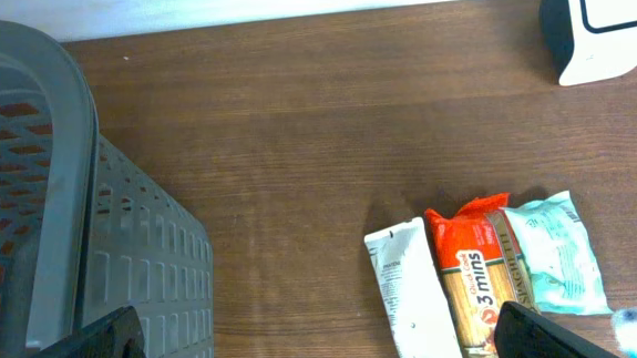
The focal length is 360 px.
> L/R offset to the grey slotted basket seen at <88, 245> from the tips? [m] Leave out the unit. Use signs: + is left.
0.097
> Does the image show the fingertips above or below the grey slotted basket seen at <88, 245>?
below
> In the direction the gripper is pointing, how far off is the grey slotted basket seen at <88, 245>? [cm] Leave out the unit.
5.3
